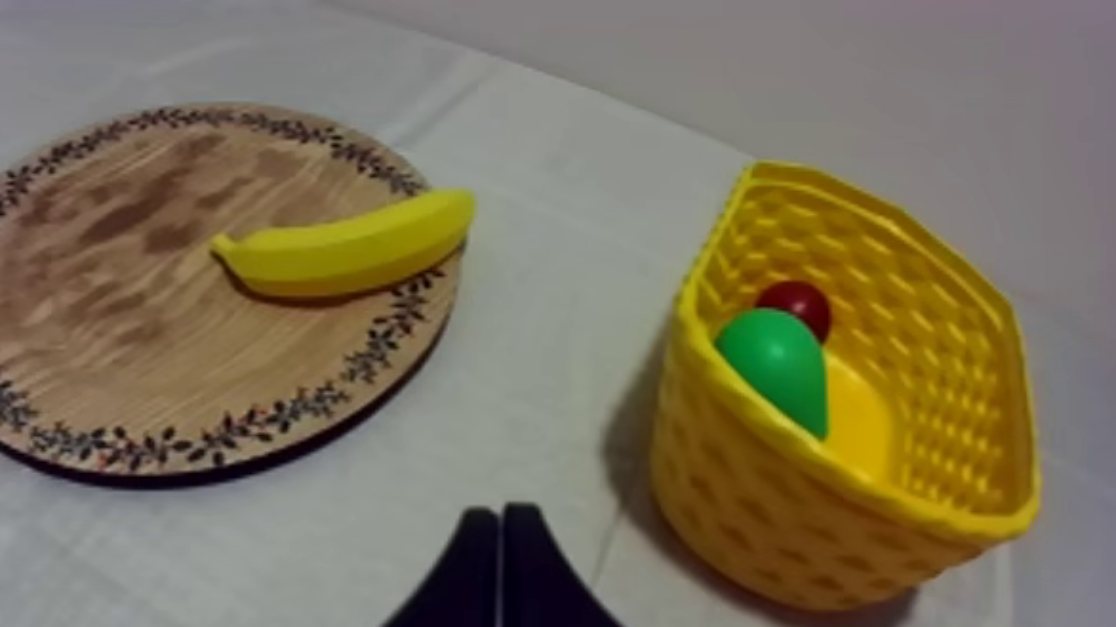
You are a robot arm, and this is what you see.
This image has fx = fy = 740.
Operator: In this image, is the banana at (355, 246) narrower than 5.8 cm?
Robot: Yes
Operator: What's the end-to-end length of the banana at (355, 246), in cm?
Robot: About 12.3 cm
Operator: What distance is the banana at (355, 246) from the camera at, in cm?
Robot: About 34.3 cm
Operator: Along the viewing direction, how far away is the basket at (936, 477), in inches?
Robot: About 13.2 in
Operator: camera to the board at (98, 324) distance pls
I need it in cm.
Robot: About 31.9 cm
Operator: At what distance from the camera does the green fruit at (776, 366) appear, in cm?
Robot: About 33.8 cm
